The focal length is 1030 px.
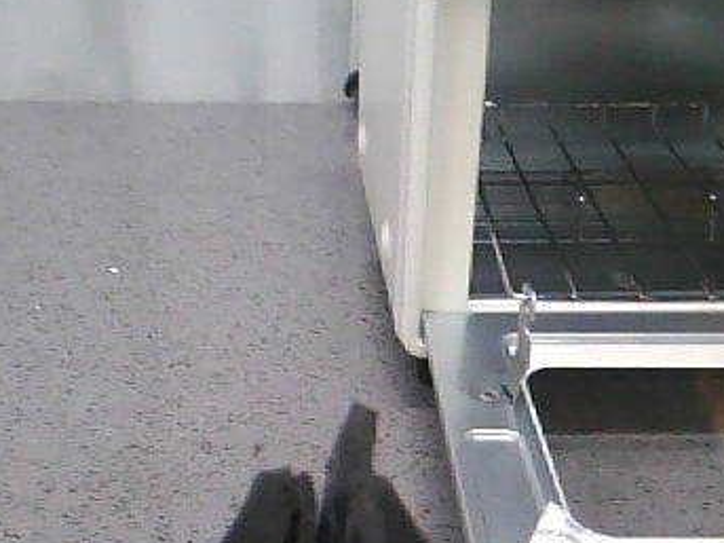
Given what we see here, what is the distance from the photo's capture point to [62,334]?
46.1 centimetres

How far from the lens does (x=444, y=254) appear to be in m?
0.390

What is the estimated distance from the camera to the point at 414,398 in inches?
16.64

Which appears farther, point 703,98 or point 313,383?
point 703,98

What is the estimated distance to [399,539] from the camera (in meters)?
0.101

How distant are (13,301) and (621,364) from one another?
0.282 m

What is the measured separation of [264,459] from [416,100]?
0.142m

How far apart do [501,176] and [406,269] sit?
7.36 inches

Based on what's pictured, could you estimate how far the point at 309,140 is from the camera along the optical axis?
0.695m

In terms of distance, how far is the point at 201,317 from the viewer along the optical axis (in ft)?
1.567

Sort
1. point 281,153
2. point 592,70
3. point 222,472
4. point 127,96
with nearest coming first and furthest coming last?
point 222,472, point 592,70, point 281,153, point 127,96

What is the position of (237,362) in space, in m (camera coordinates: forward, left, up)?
(0.444, 0.054, -0.039)

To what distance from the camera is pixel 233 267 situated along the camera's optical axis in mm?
525

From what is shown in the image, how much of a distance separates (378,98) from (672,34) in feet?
0.674

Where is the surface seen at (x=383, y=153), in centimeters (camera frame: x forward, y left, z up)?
(45.4, -0.9, 5.1)

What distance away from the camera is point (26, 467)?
37.5cm

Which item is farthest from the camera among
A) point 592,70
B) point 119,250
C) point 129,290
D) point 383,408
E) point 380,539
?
point 592,70

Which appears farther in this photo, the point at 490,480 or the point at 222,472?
the point at 222,472

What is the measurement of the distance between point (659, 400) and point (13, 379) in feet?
0.872

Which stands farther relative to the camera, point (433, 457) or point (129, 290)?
point (129, 290)

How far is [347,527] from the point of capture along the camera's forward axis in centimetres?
10.5

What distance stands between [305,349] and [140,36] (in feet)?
1.226

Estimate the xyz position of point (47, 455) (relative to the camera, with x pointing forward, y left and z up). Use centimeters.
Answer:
(38.2, 11.7, -6.9)
